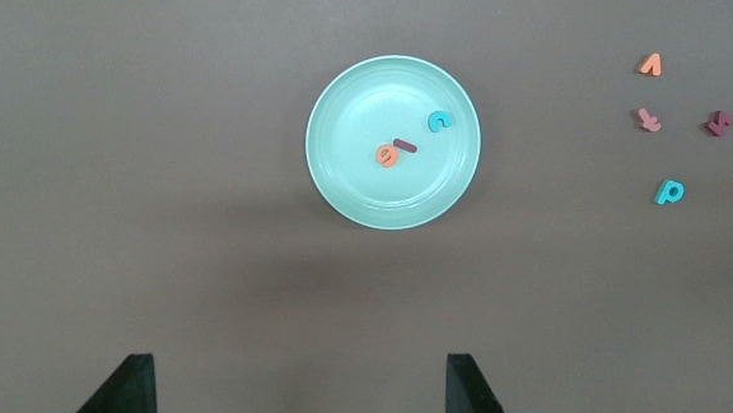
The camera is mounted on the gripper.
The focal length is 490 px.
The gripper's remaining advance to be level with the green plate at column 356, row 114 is 41.9 centimetres.
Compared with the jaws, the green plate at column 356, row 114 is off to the right.
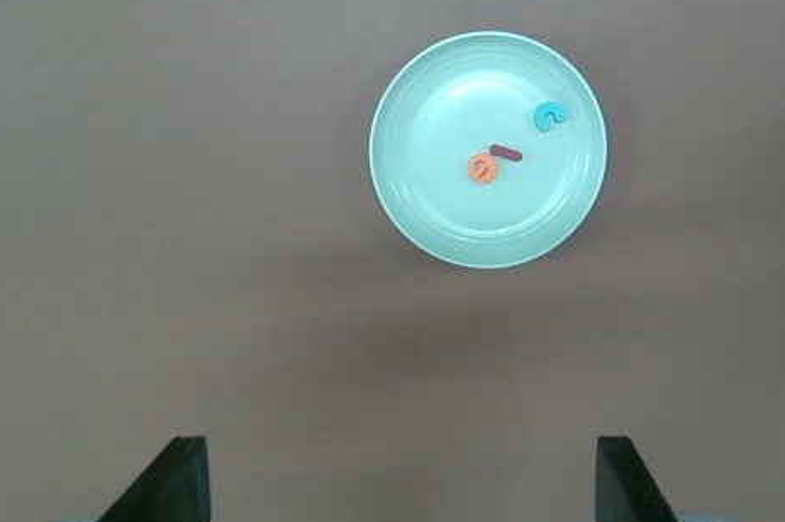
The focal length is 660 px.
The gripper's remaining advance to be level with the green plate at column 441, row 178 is 41.1 centimetres.
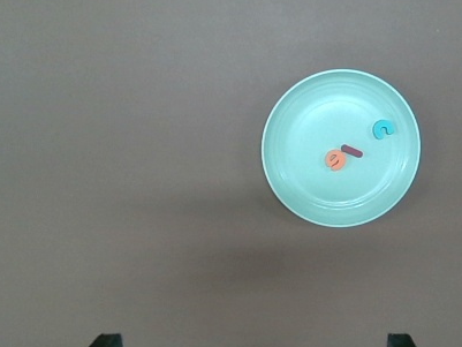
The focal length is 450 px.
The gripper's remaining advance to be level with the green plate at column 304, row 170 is 42.0 centimetres.
